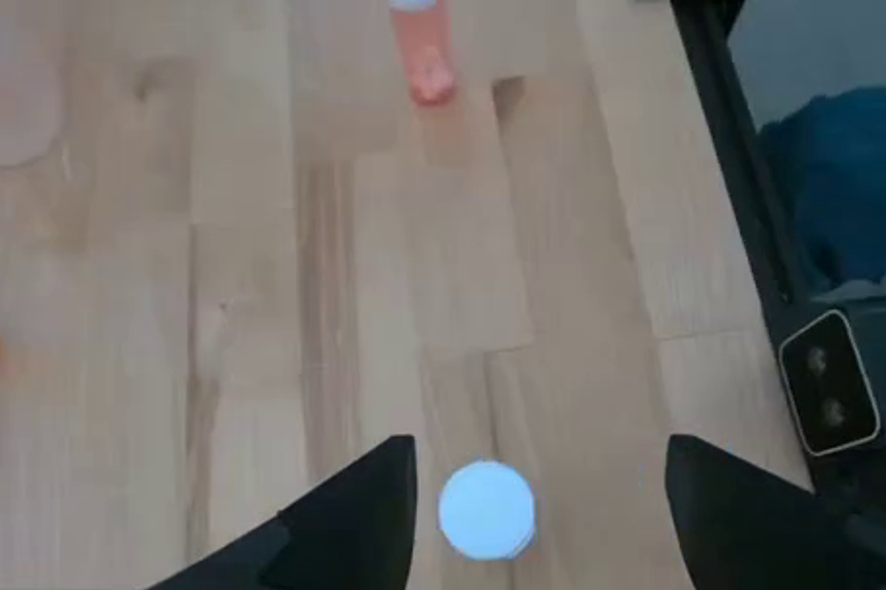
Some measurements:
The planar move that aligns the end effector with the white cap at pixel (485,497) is 0.4 inches left and 1.4 inches down.
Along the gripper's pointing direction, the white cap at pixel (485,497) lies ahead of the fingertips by 1.9 inches.
